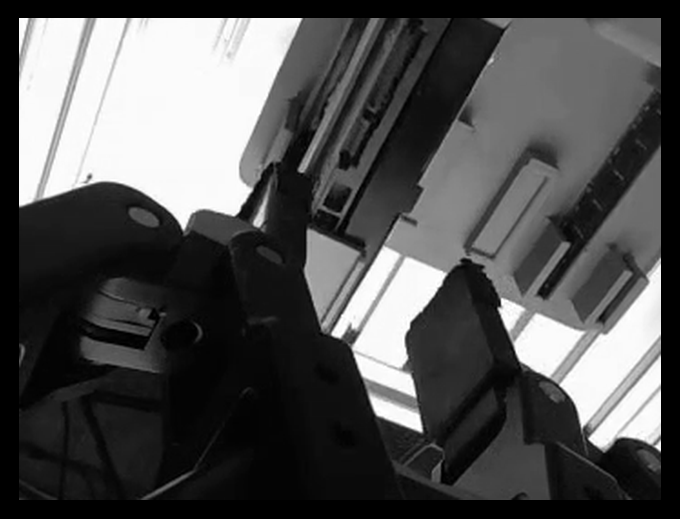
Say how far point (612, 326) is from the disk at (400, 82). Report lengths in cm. 23.4 cm
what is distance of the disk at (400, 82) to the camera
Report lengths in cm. 18.0 cm
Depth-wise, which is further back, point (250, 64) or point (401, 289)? point (401, 289)
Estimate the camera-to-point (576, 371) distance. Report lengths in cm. 41.4 cm
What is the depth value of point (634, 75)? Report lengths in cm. 32.7 cm
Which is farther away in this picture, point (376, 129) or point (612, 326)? point (612, 326)
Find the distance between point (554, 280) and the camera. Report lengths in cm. 34.8 cm
